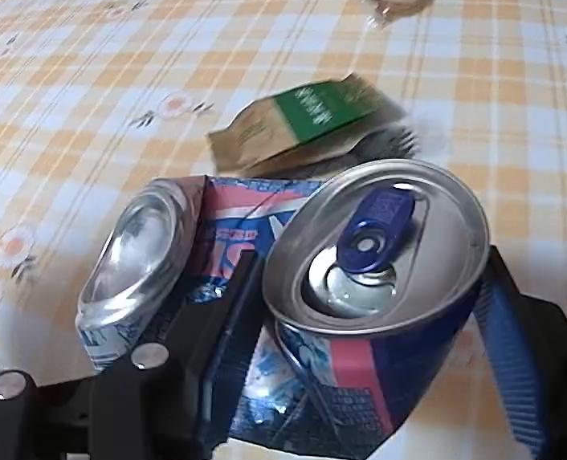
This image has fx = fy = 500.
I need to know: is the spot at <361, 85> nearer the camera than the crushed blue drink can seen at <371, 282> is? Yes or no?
no
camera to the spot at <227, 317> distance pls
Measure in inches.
It's 3.9in away.
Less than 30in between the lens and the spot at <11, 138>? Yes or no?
yes
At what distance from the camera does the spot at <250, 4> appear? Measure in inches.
Somewhere near 17.2in.
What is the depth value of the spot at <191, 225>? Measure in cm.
It's about 14.4cm away.
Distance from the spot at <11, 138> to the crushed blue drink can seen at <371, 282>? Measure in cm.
My estimate is 41.1cm.
